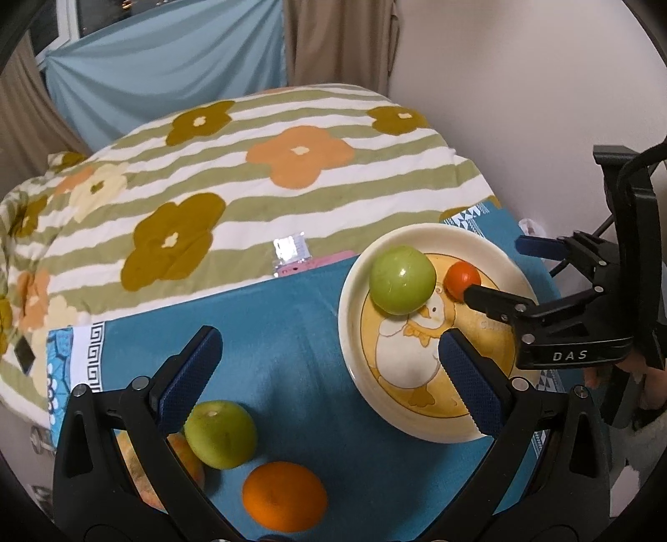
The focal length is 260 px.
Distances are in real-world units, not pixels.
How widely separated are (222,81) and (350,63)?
662 millimetres

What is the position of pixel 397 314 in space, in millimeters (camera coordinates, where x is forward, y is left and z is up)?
(202, -54, -48)

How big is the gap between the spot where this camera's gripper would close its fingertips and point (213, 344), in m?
0.060

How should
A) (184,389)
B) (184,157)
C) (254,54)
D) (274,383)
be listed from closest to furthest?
(184,389), (274,383), (184,157), (254,54)

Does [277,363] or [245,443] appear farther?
[277,363]

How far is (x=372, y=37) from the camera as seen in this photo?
91.0 cm

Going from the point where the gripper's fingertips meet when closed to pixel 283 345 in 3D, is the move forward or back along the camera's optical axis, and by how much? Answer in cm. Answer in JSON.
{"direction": "forward", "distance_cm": 7.5}

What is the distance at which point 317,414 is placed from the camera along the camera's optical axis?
0.567 ft

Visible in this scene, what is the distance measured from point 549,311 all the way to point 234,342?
0.236 m

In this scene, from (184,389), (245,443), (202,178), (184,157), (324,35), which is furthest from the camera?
(324,35)

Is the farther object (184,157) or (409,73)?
(409,73)

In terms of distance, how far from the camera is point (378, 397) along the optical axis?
15.5 cm

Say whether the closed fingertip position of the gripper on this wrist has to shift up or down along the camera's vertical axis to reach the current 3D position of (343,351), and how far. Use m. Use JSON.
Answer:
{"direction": "down", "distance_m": 0.032}

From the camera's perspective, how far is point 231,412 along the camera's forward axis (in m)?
0.139

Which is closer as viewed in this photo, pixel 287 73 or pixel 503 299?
pixel 503 299

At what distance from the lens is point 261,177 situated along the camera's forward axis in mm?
595

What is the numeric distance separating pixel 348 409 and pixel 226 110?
984 mm

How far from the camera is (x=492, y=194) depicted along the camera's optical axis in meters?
0.556

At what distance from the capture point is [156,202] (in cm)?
55.1

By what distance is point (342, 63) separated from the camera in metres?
1.040

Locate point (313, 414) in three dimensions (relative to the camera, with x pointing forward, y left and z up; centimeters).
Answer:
(17.2, 1.4, -12.3)

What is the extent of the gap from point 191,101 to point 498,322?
1463 mm

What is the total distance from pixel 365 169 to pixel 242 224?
335 mm

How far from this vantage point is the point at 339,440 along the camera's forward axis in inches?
6.31

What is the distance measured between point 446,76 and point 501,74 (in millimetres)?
267

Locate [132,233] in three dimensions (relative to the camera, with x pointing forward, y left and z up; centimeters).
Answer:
(49.9, 49.5, 5.6)

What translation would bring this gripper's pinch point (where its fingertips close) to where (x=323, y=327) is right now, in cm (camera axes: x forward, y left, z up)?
(8.6, 0.7, -2.6)
